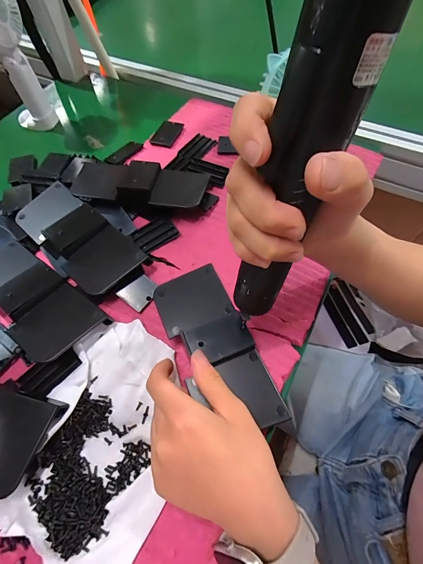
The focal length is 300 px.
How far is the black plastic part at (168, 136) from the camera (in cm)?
47.0
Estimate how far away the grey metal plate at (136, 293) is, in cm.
32.5
